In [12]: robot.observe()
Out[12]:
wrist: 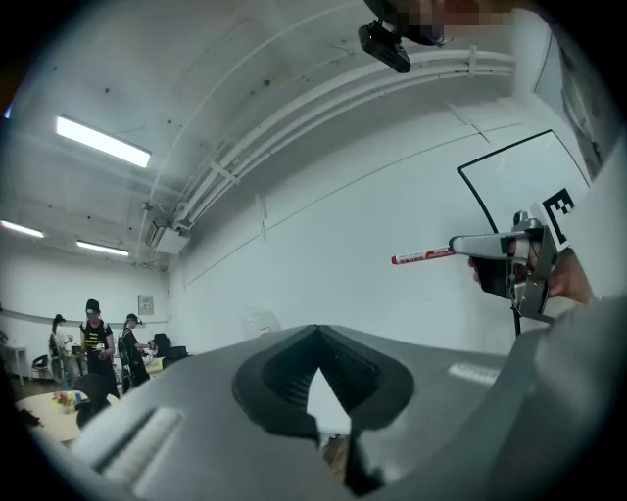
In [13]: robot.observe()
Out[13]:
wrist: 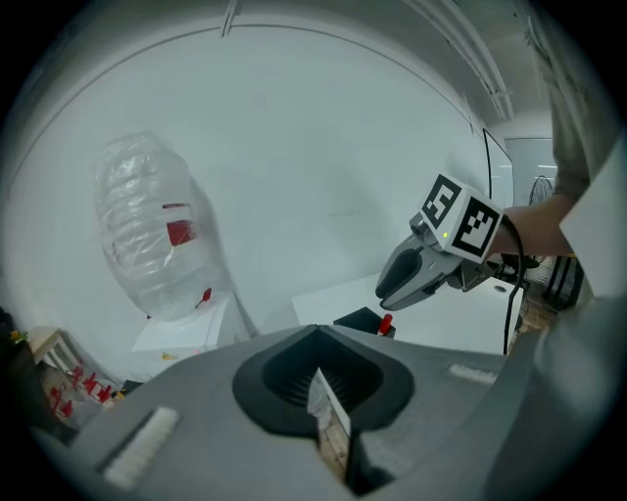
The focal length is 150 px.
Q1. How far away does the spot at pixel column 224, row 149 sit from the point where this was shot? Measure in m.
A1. That's 0.405 meters.

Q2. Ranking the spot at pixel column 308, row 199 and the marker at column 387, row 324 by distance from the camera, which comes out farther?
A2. It's the spot at pixel column 308, row 199.

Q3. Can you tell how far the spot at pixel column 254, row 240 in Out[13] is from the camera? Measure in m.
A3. Roughly 0.521 meters from the viewpoint.

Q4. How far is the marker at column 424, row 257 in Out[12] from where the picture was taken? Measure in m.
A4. Depth: 0.170 meters.

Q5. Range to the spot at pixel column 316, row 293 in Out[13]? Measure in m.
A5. Close to 0.634 meters.

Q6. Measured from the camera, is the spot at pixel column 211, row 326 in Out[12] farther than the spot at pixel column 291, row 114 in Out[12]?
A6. yes

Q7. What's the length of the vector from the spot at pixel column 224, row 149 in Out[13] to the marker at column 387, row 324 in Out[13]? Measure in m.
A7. approx 0.663 meters

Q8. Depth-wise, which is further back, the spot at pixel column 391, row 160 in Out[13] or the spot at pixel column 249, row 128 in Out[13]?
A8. The spot at pixel column 391, row 160 in Out[13] is farther.

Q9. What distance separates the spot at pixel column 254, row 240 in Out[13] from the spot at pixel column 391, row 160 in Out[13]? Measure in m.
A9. Straight line: 0.758 meters.

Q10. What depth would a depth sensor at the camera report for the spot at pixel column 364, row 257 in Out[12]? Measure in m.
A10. It's 1.046 meters away.

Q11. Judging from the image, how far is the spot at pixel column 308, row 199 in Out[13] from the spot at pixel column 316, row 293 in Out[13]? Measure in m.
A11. approx 0.397 meters

